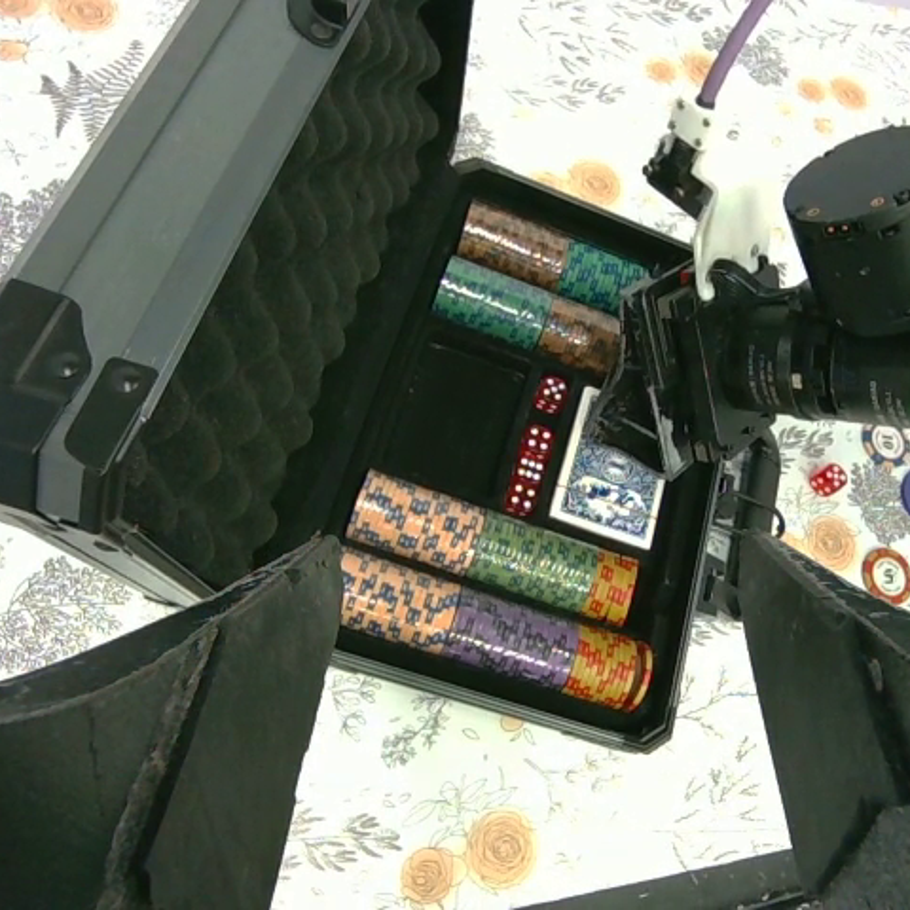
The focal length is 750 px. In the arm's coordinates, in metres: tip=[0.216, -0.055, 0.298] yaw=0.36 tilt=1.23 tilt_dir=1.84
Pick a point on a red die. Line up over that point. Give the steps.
Red die: at (829, 478)
Spot straight below the gripper: (418, 662)
Error right in the picture ≈ 0.282 m
Error up in the picture ≈ 0.134 m
Picture right, in the arm's axes = (cos(yaw), sin(yaw)) = (cos(0.36), sin(0.36)) = (0.936, 0.352)
Picture up, in the arm's axes = (-sin(yaw), cos(yaw)) = (-0.352, 0.936)
Move = error right * picture right + error up * picture up = 0.282 * (0.936, 0.352) + 0.134 * (-0.352, 0.936) = (0.217, 0.225) m
Target = tip + move = (0.216, -0.055) + (0.217, 0.225) = (0.433, 0.170) m
Distance to move = sqrt(0.217^2 + 0.225^2) = 0.313 m
Lined up before moving (within 0.02 m)? 0.313 >= 0.02, so no
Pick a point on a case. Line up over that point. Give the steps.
Case: at (209, 342)
Spot straight below the gripper: (418, 662)
Error right in the picture ≈ -0.086 m
Error up in the picture ≈ 0.083 m
Picture right, in the arm's axes = (cos(yaw), sin(yaw)) = (cos(0.36), sin(0.36)) = (0.936, 0.352)
Picture up, in the arm's axes = (-sin(yaw), cos(yaw)) = (-0.352, 0.936)
Move = error right * picture right + error up * picture up = -0.086 * (0.936, 0.352) + 0.083 * (-0.352, 0.936) = (-0.110, 0.047) m
Target = tip + move = (0.216, -0.055) + (-0.110, 0.047) = (0.106, -0.008) m
Distance to move = sqrt((-0.110)^2 + 0.047^2) = 0.120 m
Lined up before moving (within 0.02 m)? 0.120 >= 0.02, so no
